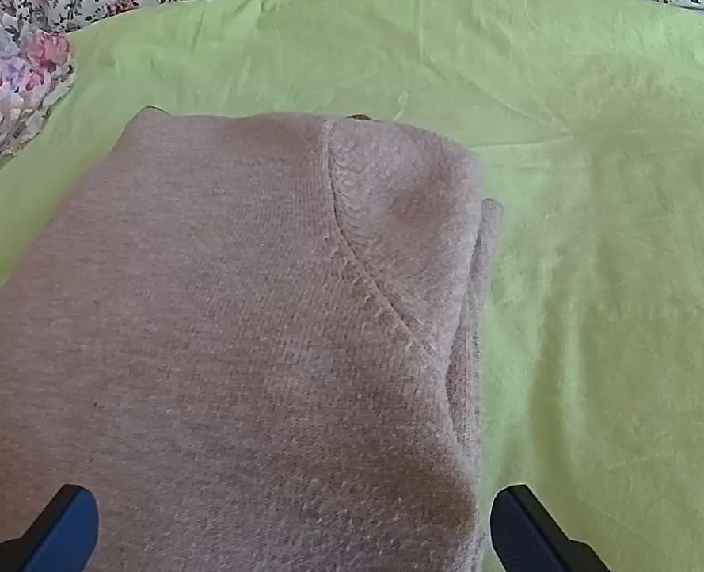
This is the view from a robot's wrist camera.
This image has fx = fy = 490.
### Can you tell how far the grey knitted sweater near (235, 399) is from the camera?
14.6 cm

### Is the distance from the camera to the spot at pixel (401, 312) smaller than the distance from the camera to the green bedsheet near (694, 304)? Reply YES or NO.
YES

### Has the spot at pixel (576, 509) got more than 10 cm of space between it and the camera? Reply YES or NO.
YES

